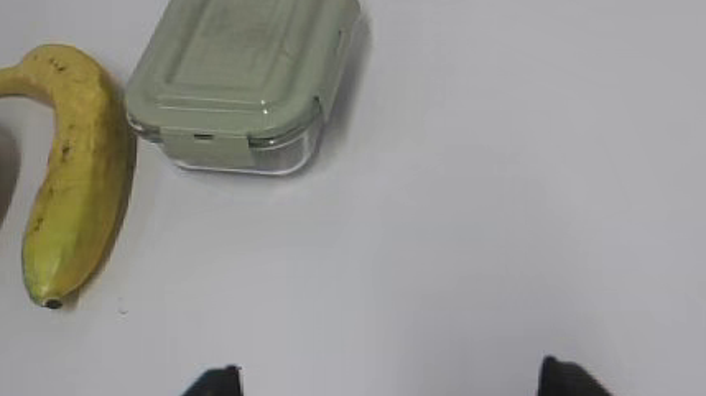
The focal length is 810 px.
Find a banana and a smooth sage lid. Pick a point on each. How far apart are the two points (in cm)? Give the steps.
Banana: at (71, 227), depth: about 40.3 cm
Smooth sage lid: at (239, 61), depth: about 41.9 cm
Offset in the image plane: about 11.8 cm
Depth offset = 41.9 - 40.3 = 1.6 cm
Distance = sqrt(offset in the image plane^2 + depth offset^2) = sqrt(11.8^2 + 1.6^2) = 11.9 cm
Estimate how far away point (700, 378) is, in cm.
36.0
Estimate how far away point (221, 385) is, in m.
0.11
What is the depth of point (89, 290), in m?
0.42
